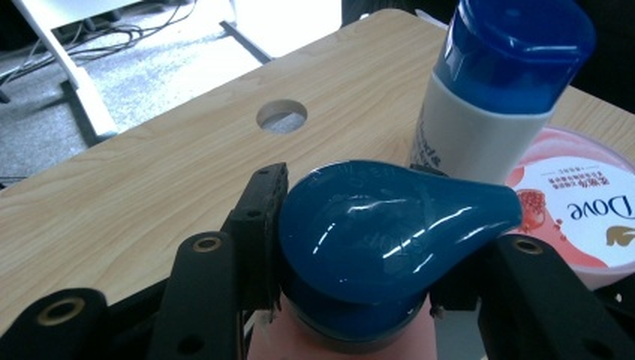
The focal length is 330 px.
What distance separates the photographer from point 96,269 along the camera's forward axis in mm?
228

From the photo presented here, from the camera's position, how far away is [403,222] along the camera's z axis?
0.07 meters

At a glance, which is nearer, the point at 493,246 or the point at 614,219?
the point at 493,246

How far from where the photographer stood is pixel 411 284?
67 mm

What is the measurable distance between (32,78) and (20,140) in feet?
1.34

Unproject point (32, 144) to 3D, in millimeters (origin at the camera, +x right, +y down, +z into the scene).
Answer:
(-1041, -130, 1177)

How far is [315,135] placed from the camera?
0.30m

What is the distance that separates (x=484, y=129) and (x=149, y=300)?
0.335 ft

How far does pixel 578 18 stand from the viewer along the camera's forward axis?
8.7 cm

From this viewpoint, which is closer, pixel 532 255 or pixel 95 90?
pixel 532 255

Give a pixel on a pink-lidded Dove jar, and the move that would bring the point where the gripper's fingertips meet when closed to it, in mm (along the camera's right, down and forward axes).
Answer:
(581,209), offset (123, 7, 48)

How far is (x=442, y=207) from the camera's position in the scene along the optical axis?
7.3cm

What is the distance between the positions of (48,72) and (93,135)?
559 mm

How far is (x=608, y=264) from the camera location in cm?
14.5

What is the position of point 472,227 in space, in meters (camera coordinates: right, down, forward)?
(0.035, 0.010, 0.073)

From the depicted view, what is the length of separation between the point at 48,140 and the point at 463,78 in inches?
59.35

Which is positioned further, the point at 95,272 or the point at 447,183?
the point at 95,272

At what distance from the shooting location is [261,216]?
7.6 centimetres

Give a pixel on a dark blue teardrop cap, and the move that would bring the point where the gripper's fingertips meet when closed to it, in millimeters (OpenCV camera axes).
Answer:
(390,231), offset (6, 3, -44)
